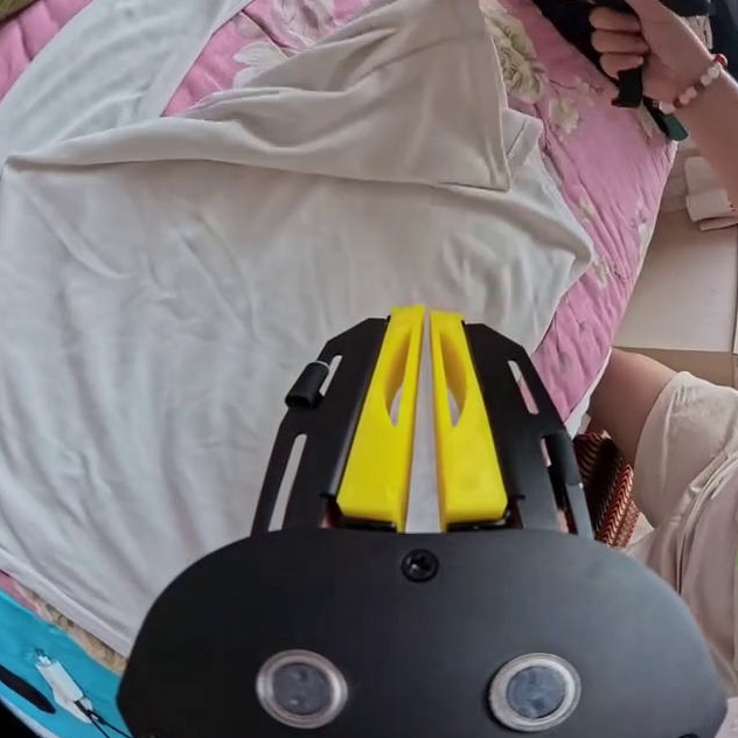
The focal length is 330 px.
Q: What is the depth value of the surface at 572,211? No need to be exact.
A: 0.33 meters.
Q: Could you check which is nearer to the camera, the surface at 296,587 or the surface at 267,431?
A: The surface at 296,587.
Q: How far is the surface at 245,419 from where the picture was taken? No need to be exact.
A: 0.22 meters.
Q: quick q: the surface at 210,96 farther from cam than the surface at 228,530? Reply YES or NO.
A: NO.
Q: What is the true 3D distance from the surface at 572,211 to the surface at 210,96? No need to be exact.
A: 0.41 meters.
